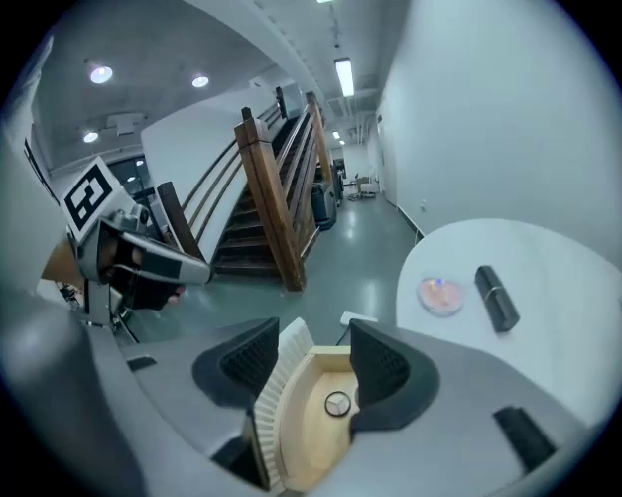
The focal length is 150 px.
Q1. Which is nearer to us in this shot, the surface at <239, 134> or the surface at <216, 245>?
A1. The surface at <239, 134>

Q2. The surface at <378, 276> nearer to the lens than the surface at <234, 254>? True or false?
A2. True

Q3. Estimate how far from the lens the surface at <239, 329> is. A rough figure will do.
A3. About 7 centimetres

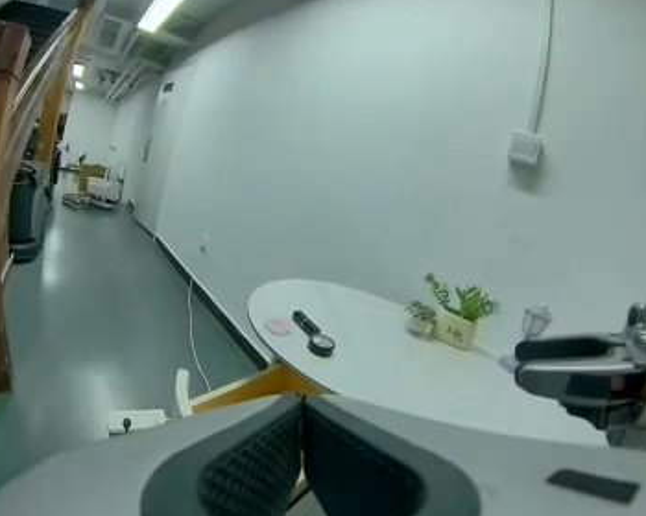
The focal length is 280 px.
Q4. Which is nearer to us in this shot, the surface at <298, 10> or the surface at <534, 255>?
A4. The surface at <534, 255>

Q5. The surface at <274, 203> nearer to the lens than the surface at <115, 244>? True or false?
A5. True

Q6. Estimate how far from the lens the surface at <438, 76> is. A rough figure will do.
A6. About 90 centimetres

